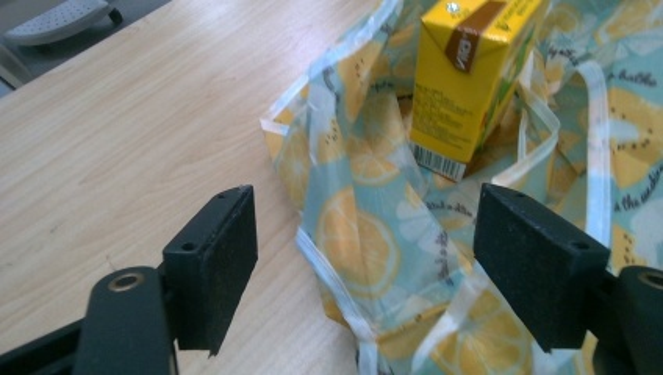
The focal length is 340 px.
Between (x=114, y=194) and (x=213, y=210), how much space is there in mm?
227

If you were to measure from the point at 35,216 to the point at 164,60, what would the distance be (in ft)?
0.614

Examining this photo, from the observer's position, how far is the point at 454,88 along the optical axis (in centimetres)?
16.8

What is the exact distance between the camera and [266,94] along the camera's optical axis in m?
0.300

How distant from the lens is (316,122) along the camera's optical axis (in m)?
0.168

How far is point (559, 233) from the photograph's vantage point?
7.2 cm

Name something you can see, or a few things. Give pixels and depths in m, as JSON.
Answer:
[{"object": "bag", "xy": [352, 227], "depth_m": 0.155}, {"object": "carton", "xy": [469, 71], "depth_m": 0.156}]

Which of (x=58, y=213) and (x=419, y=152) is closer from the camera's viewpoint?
(x=419, y=152)

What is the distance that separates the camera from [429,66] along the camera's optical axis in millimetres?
168

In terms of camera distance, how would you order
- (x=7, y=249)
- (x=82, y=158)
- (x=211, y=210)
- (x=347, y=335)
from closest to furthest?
(x=211, y=210), (x=347, y=335), (x=7, y=249), (x=82, y=158)

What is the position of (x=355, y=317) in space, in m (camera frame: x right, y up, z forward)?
(0.010, -0.055, 0.144)

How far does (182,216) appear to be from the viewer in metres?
0.244

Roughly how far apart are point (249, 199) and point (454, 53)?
11.8 centimetres

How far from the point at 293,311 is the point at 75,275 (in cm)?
15.6

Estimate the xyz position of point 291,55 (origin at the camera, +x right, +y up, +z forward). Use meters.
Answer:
(-0.038, 0.127, 0.324)

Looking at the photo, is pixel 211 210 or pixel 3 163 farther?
pixel 3 163

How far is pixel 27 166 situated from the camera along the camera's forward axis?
0.294 meters

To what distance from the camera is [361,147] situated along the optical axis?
205 mm
